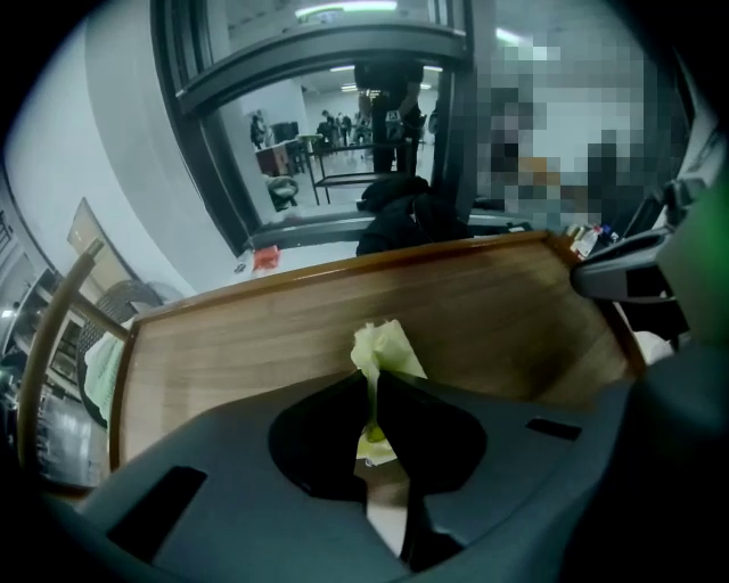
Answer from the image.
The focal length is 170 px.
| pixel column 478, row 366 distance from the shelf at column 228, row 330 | 21.5 centimeters. |
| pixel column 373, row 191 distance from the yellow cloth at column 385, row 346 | 80.5 centimeters. |
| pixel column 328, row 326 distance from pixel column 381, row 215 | 49.1 centimeters. |
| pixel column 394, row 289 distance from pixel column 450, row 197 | 56.8 centimeters. |
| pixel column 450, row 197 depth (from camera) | 53.0 centimeters. |
